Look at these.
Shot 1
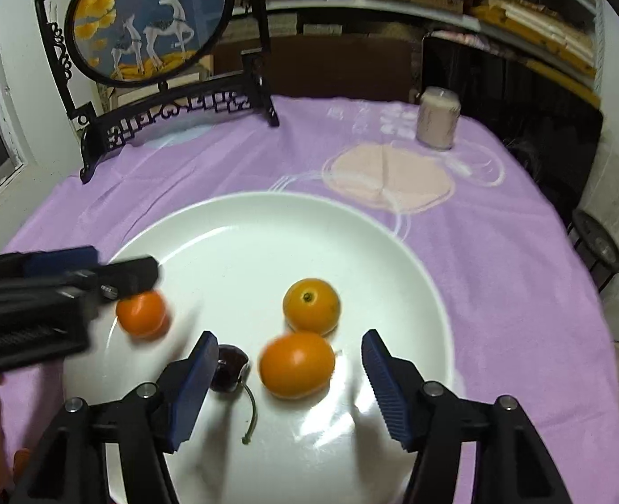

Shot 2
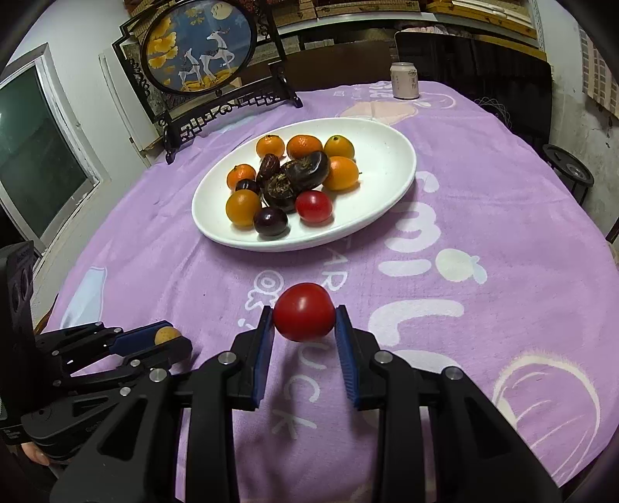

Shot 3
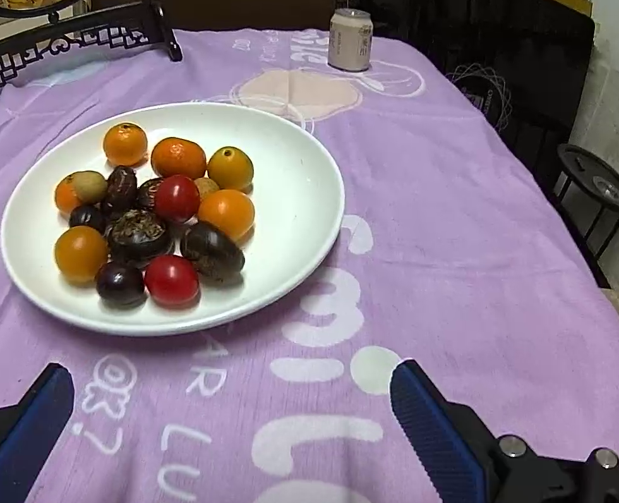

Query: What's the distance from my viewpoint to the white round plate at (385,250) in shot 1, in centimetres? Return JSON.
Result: {"result_cm": 19.3}
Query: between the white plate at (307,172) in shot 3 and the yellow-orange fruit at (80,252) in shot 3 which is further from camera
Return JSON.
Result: {"result": "white plate"}
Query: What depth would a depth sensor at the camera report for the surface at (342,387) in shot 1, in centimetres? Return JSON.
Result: {"result_cm": 14.9}
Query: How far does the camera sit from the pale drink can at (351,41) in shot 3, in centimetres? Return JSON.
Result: {"result_cm": 50.5}
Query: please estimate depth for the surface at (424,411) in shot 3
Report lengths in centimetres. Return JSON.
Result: {"result_cm": 9.3}
